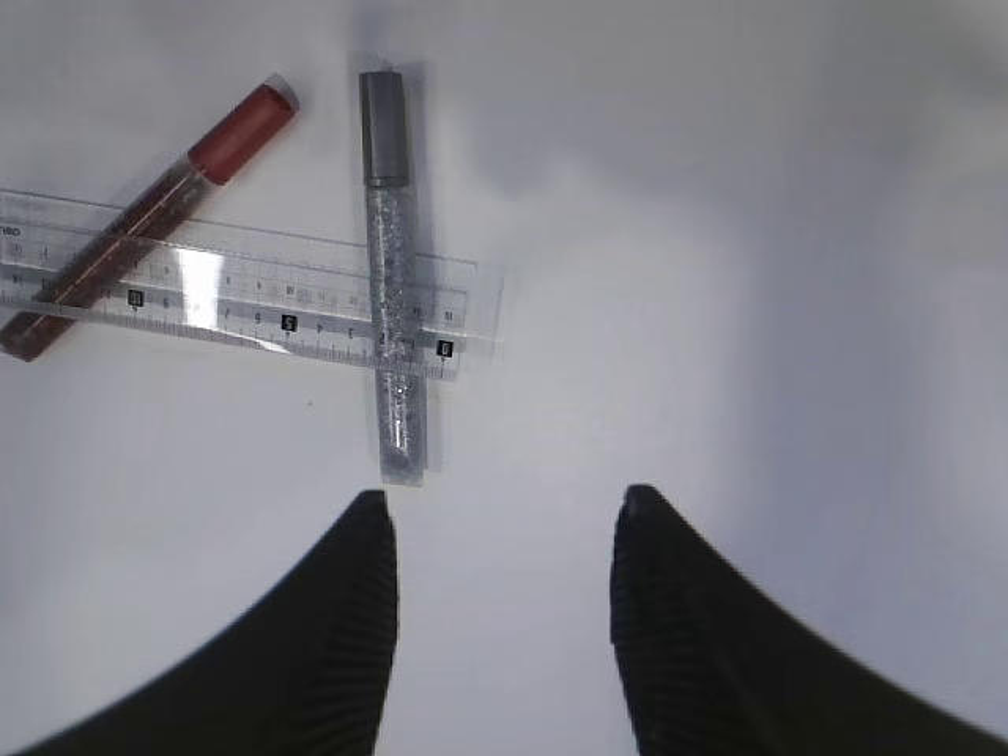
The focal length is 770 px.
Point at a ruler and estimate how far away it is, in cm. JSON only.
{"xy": [222, 284], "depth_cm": 24.1}
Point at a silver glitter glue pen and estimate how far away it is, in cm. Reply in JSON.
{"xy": [383, 98], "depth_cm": 22.6}
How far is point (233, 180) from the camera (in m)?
0.248
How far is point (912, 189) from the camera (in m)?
0.223
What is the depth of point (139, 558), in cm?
28.8
